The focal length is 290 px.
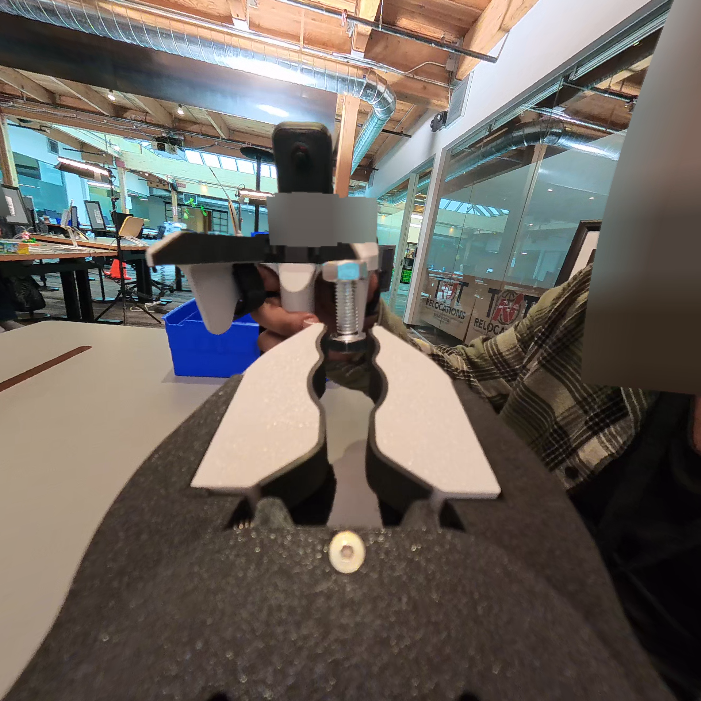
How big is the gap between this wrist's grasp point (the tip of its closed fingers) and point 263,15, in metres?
4.586

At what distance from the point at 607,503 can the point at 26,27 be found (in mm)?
5568

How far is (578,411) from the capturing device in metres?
0.301

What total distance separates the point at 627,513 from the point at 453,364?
0.248 m

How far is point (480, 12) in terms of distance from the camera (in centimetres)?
285.5

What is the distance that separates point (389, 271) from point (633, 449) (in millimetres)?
2013

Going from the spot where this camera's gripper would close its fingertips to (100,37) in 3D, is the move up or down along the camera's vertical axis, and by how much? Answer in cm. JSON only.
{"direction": "up", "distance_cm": 322.2}

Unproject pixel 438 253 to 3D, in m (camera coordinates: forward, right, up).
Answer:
(3.947, 1.183, 1.301)

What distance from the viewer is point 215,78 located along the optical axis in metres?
3.313

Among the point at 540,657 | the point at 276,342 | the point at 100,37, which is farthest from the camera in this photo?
the point at 100,37

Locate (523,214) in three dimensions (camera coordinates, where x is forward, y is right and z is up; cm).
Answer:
(271.0, 159.3, 125.6)

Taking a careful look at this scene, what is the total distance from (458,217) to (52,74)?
4.801 meters

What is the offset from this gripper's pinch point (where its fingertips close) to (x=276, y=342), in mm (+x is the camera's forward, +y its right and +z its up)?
(75, -54, -4)

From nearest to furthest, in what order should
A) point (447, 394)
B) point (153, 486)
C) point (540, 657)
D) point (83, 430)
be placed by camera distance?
1. point (540, 657)
2. point (153, 486)
3. point (447, 394)
4. point (83, 430)

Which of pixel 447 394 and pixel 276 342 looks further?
pixel 276 342

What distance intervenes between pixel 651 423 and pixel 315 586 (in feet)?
1.056

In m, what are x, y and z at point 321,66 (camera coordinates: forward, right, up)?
(2.956, -0.295, 2.853)

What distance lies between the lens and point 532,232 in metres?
2.703

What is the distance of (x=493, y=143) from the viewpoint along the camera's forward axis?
3.045 metres

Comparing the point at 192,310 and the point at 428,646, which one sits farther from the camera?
the point at 192,310

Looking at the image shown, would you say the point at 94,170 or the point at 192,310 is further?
the point at 94,170

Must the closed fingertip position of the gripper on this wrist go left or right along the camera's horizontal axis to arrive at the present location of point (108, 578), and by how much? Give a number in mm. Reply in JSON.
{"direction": "left", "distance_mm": 39}

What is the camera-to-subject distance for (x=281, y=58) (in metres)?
2.886

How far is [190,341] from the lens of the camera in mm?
475

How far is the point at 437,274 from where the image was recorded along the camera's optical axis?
3.958m

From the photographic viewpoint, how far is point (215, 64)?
3239mm

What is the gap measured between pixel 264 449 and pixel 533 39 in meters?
3.608
